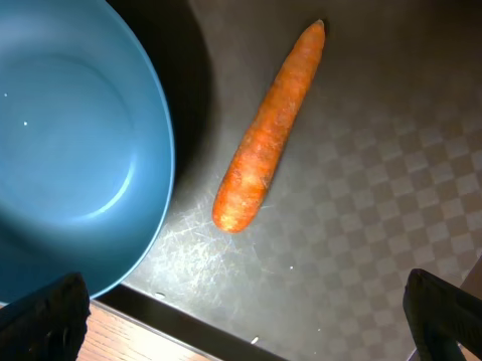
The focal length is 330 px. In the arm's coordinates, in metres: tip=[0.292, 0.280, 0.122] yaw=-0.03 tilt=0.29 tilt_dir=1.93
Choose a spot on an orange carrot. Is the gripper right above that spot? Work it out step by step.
Orange carrot: pixel (252, 170)
Going straight down, the gripper lands at: (258, 209)
Gap right in the image ~ -0.005 m
Gap up in the image ~ 0.024 m
Image right, in the arm's axes = (cos(yaw), sin(yaw)) = (cos(-0.03), sin(-0.03)) = (1.000, -0.030)
Image up, in the arm's axes = (-sin(yaw), cos(yaw)) = (0.030, 1.000)
Move = gap right * image right + gap up * image up = -0.005 * (1.000, -0.030) + 0.024 * (0.030, 1.000) = (-0.004, 0.024) m
Goal = tip + move = (0.292, 0.280) + (-0.004, 0.024) = (0.288, 0.304) m
Length of the move = sqrt((-0.004)**2 + 0.024**2) = 0.024 m
Lined up (within 0.02 m)? 0.024 >= 0.02, so no
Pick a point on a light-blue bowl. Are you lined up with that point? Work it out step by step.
Light-blue bowl: pixel (47, 146)
Going straight down, the gripper lands at: (258, 209)
Gap right in the image ~ -0.152 m
Gap up in the image ~ 0.034 m
Image right, in the arm's axes = (cos(yaw), sin(yaw)) = (cos(-0.03), sin(-0.03)) = (1.000, -0.030)
Image up, in the arm's axes = (-sin(yaw), cos(yaw)) = (0.030, 1.000)
Move = gap right * image right + gap up * image up = -0.152 * (1.000, -0.030) + 0.034 * (0.030, 1.000) = (-0.151, 0.039) m
Goal = tip + move = (0.292, 0.280) + (-0.151, 0.039) = (0.141, 0.319) m
Length of the move = sqrt((-0.151)**2 + 0.039**2) = 0.156 m
Lined up (within 0.02 m)? 0.156 >= 0.02, so no
